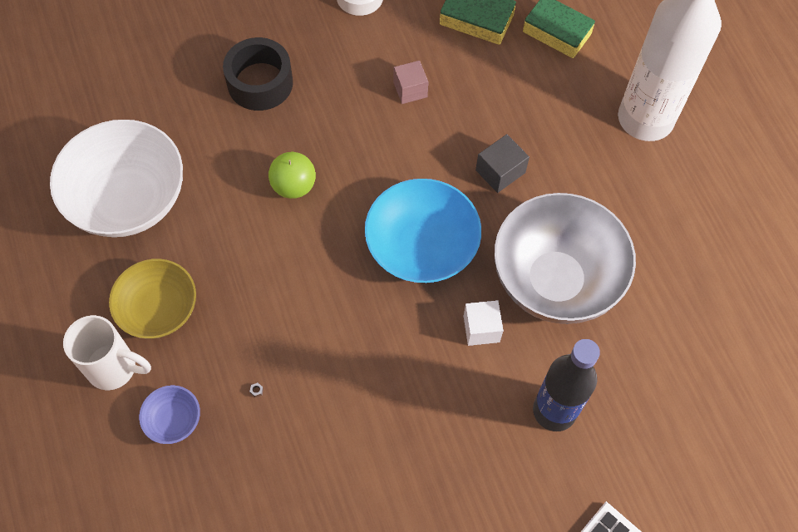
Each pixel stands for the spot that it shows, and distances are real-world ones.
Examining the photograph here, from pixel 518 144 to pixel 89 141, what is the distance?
637mm

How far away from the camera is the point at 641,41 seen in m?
1.59

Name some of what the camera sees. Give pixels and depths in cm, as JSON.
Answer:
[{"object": "bowl", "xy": [152, 298], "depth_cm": 139.1}, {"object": "bottle", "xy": [567, 387], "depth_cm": 118.2}]

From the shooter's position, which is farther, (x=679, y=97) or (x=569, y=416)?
(x=679, y=97)

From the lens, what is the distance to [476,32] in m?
1.58

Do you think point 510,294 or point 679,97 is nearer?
point 510,294

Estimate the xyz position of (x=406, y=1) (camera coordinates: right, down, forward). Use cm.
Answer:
(1.2, -43.3, 162.1)

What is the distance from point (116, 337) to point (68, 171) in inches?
12.17

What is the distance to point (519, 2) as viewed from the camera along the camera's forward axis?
162.3cm

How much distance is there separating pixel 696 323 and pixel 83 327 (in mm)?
833

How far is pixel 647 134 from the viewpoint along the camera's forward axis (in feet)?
4.91

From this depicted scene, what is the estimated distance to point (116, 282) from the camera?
1.37m

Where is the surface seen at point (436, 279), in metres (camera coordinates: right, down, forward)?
(0.052, 0.019, 1.368)

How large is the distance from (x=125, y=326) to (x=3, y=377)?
0.18 m

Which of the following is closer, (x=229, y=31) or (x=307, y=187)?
(x=307, y=187)

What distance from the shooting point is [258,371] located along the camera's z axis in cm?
135.2

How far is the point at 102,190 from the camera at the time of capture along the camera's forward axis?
4.797ft

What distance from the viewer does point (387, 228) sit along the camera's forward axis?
1436 mm
